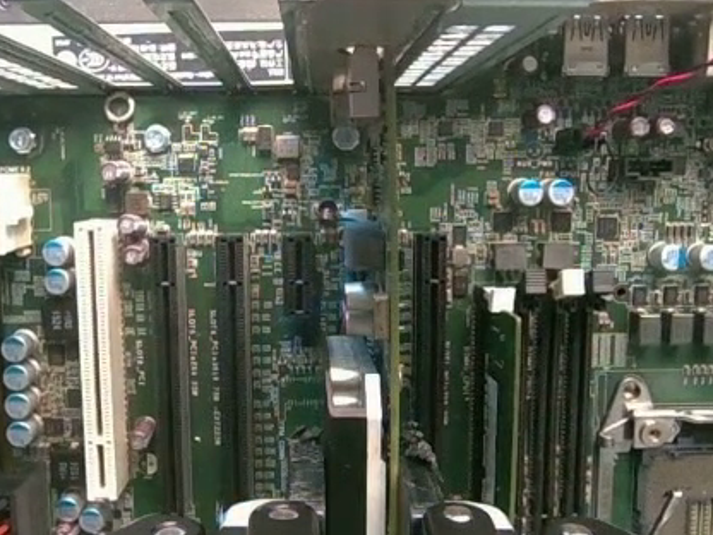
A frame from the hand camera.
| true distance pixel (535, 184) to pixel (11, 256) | 16.4 centimetres |
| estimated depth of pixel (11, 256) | 20.6 centimetres |
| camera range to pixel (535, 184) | 20.7 centimetres |
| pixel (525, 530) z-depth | 22.6 centimetres |
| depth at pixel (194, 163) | 20.7 centimetres |
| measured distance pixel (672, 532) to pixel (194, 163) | 19.8 centimetres |
